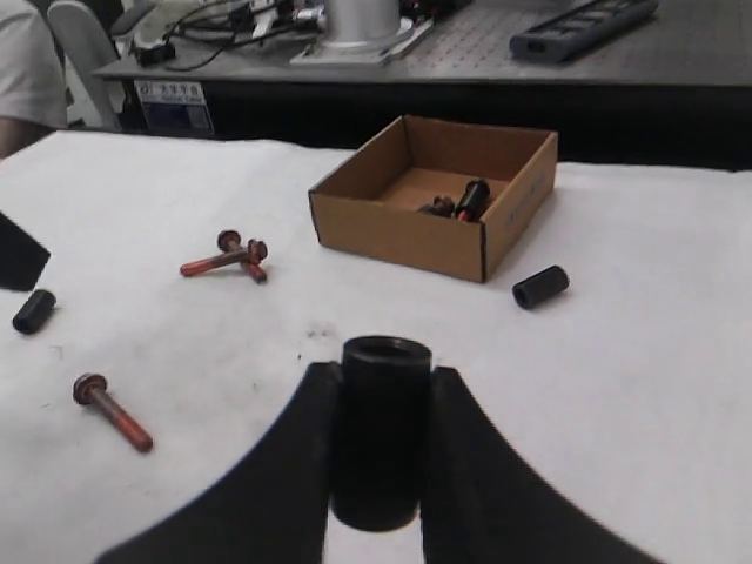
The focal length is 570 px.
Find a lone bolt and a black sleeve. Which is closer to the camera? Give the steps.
Lone bolt: at (112, 411), depth ≈ 33.7 cm
Black sleeve: at (383, 451), depth ≈ 10.4 cm
Compare the depths: 10.4 < 33.7
Closer to the camera: black sleeve
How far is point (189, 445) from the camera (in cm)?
32.2
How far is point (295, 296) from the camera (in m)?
0.421
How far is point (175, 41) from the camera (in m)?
0.871
